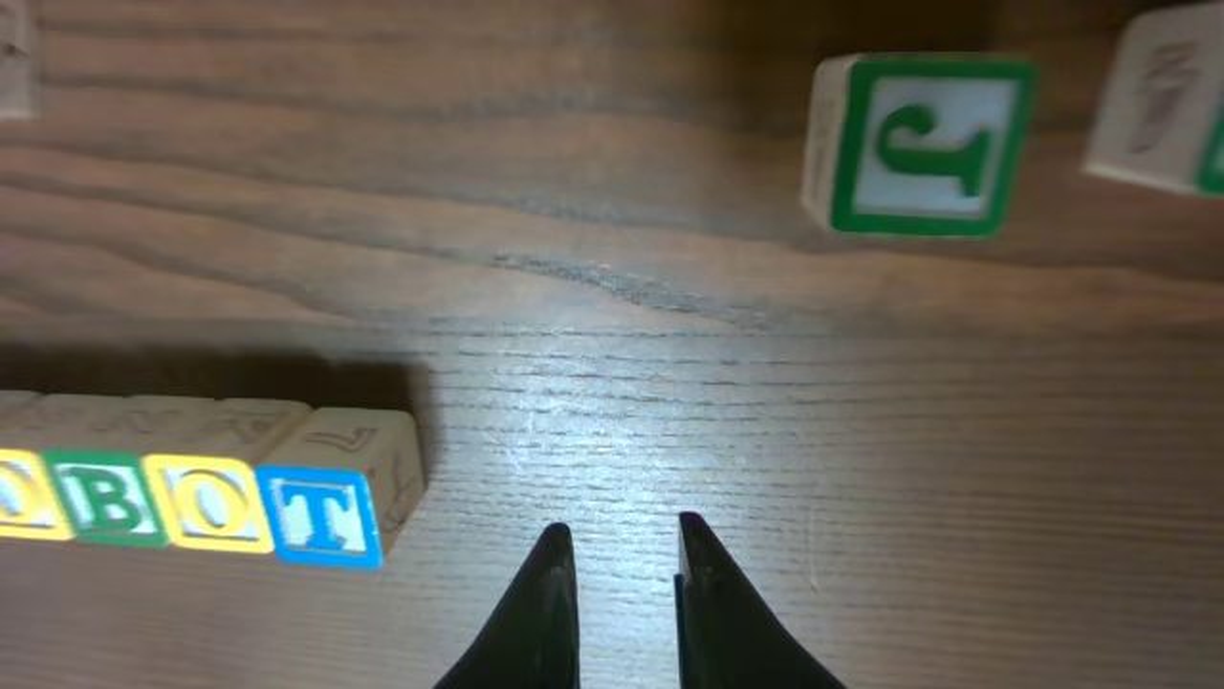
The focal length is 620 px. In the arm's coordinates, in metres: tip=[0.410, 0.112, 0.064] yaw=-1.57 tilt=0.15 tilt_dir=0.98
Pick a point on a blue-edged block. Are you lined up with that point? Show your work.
Blue-edged block: at (316, 498)
Going straight down, the gripper lands at: (641, 378)
Gap right in the picture ≈ -0.079 m
Gap up in the picture ≈ -0.025 m
Picture right, in the arm's axes = (cos(yaw), sin(yaw)) = (cos(-1.57), sin(-1.57)) = (0.001, -1.000)
Picture up, in the arm's axes = (-sin(yaw), cos(yaw)) = (1.000, 0.001)
Move = gap right · picture right + gap up · picture up = -0.079 · (0.001, -1.000) + (-0.025) · (1.000, 0.001) = (-0.025, 0.079) m
Goal = tip + move = (0.410, 0.112) + (-0.025, 0.079) = (0.385, 0.191) m
Length of the move = √((-0.025)² + 0.079²) = 0.083 m
Lined up (within 0.02 m)? 0.083 ≥ 0.02, so no
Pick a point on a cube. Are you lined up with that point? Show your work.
Cube: at (920, 115)
Going straight down, the gripper lands at: (641, 378)
Gap right in the picture ≈ 0.049 m
Gap up in the picture ≈ 0.066 m
Picture right, in the arm's axes = (cos(yaw), sin(yaw)) = (cos(-1.57), sin(-1.57)) = (0.001, -1.000)
Picture up, in the arm's axes = (-sin(yaw), cos(yaw)) = (1.000, 0.001)
Move = gap right · picture right + gap up · picture up = 0.049 · (0.001, -1.000) + 0.066 · (1.000, 0.001) = (0.066, -0.049) m
Goal = tip + move = (0.410, 0.112) + (0.066, -0.049) = (0.476, 0.063) m
Length of the move = √(0.066² + (-0.049)²) = 0.082 m
Lined up (within 0.02 m)? 0.082 ≥ 0.02, so no
